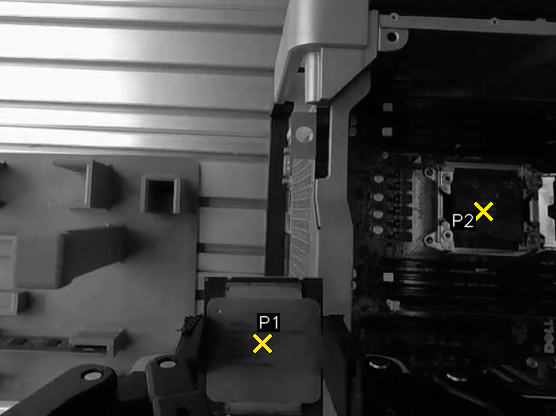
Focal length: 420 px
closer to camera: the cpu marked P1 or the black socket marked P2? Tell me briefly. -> Closer: the cpu
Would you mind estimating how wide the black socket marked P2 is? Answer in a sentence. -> I'd put it at 6.2cm.
